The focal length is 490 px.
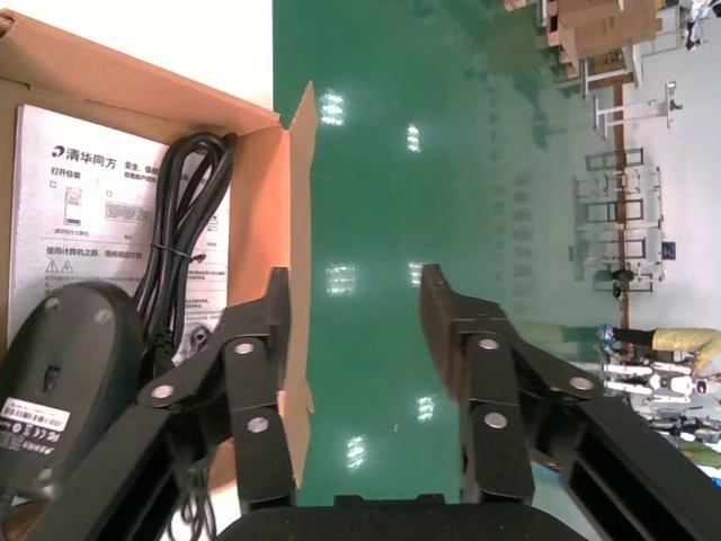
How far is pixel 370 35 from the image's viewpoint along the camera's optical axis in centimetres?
187.7

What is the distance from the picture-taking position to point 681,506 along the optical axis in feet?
0.270

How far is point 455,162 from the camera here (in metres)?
2.482

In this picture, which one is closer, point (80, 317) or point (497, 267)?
point (80, 317)

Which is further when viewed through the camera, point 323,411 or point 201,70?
point 323,411

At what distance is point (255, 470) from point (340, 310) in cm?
160.6

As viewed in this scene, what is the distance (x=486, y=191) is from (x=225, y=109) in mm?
2619

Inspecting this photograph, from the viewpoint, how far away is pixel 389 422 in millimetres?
1916

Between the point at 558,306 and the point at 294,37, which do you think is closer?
the point at 294,37

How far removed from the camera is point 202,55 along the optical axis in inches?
13.99

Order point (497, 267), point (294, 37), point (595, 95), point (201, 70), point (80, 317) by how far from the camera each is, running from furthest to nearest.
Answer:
point (595, 95), point (497, 267), point (294, 37), point (201, 70), point (80, 317)

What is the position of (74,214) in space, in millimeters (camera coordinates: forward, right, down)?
(269, -163, -32)

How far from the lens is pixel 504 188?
9.942 ft

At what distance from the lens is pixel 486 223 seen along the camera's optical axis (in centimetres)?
277.7

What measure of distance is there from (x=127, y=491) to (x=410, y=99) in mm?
2199

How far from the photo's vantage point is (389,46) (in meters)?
1.987

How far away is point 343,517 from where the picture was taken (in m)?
0.073

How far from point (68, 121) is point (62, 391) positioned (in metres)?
0.150

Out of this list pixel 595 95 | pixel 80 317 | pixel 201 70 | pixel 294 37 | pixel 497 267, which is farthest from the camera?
pixel 595 95

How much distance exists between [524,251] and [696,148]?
8.572 feet

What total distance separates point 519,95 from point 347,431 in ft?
8.476

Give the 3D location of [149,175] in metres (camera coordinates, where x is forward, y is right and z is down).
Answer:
(0.309, -0.137, -0.061)

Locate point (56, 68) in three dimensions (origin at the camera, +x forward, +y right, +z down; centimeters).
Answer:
(23.4, -15.1, -10.1)
